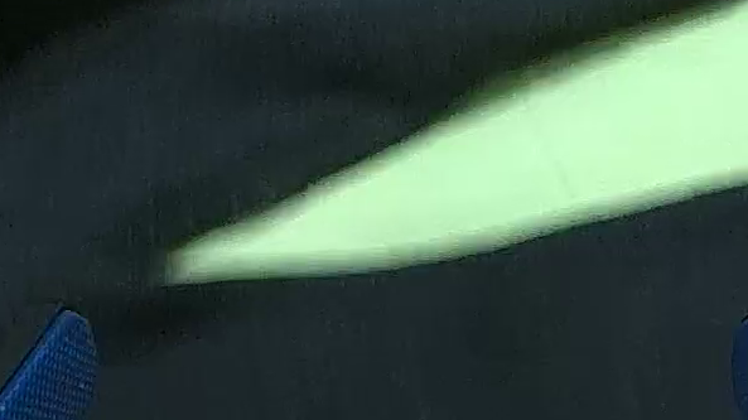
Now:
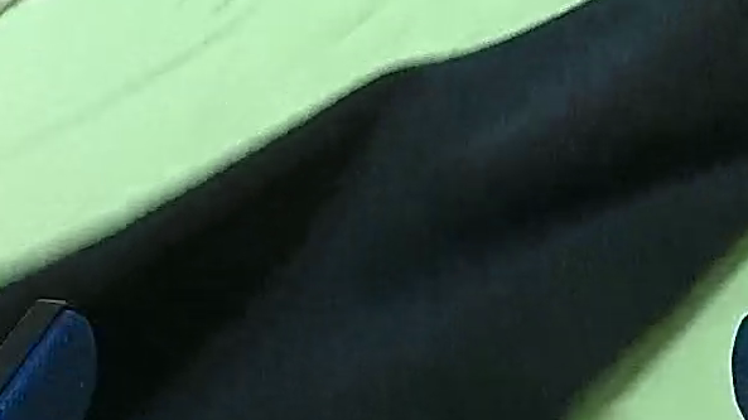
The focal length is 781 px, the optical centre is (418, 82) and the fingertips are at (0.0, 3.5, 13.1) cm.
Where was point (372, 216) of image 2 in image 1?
out of view
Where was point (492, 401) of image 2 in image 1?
[453, 35]
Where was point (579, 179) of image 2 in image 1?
out of view
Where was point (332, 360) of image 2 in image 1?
out of view
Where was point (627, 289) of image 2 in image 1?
out of view
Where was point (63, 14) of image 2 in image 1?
out of view
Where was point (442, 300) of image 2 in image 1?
out of view
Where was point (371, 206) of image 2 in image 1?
out of view
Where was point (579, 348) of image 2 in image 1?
[527, 24]
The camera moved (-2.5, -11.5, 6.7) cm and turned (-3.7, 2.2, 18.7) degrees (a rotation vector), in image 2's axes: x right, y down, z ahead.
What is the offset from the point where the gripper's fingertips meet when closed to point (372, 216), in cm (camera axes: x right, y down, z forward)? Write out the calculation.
Same point in image 1: out of view, so can't triangulate
Depth ≈ 20.4 cm
Right of the camera = (x − centre x) × depth / focal length = (372 − 418) × 20.4 / 781 = -1.2 cm
Down from the camera = (y − centre y) × depth / focal length = (216 − 82) × 20.4 / 781 = 3.5 cm
From the fingertips = (right, down, depth) − fingertips = (-1.2, 3.5, 20.4) − (0.0, 3.5, 13.1) = (-1.2, 0.0, 7.3) cm
Would closing now pinch that exact spot? no
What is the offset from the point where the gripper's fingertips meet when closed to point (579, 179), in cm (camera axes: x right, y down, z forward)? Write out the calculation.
Same point in image 1: out of view, so can't triangulate
Depth ≈ 20.0 cm
Right of the camera = (x − centre x) × depth / focal length = (579 − 418) × 20.0 / 781 = 4.1 cm
Down from the camera = (y − centre y) × depth / focal length = (179 − 82) × 20.0 / 781 = 2.5 cm
From the fingertips = (right, down, depth) − fingertips = (4.1, 2.5, 20.0) − (0.0, 3.5, 13.1) = (4.1, -1.0, 6.9) cm
Would closing now pinch that exact spot? no
